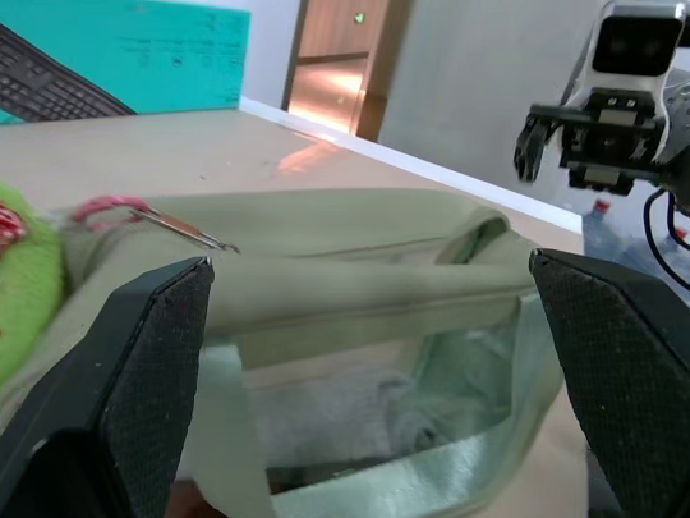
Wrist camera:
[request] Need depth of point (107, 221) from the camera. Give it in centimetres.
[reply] 18.2 centimetres.
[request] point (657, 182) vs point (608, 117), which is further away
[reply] Point (657, 182).
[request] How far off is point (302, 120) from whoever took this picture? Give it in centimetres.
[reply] 94.3 centimetres.
